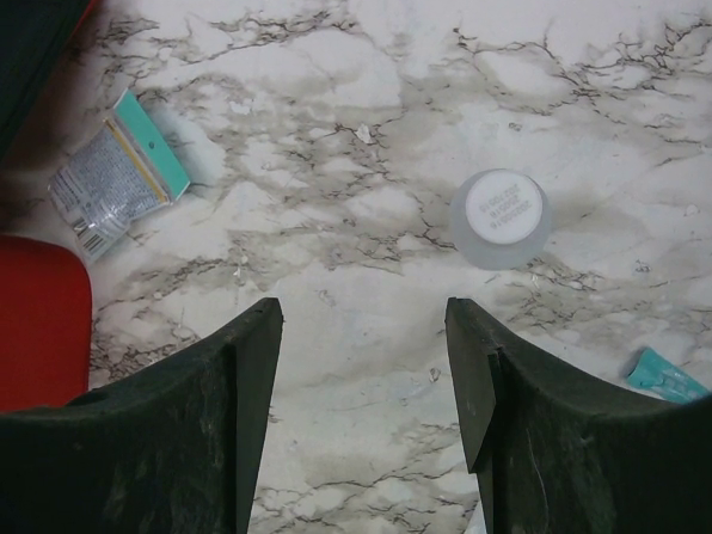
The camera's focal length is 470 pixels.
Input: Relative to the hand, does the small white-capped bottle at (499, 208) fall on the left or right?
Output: right
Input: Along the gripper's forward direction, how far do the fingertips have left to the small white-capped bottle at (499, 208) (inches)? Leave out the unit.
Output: 1.7
